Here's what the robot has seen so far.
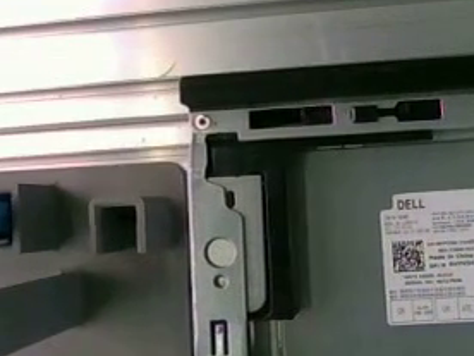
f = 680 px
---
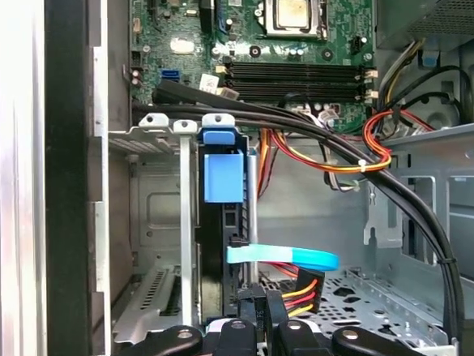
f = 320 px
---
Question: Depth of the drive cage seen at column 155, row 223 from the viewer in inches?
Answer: Somewhere near 12.6 inches.

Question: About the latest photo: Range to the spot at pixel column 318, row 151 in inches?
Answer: Estimated at 13.3 inches.

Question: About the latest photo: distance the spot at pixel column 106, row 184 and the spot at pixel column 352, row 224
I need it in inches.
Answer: About 10.7 inches apart.

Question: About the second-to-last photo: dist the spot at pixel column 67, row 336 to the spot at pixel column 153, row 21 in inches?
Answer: Close to 7.5 inches.

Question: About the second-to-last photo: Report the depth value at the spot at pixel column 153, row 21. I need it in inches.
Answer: Its depth is about 15.8 inches.

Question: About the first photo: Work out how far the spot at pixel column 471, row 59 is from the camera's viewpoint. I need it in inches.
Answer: Somewhere near 8.0 inches.

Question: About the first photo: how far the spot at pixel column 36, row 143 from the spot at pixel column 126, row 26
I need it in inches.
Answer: roughly 3.5 inches

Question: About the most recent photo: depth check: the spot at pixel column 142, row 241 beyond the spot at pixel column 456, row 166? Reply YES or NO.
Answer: YES.

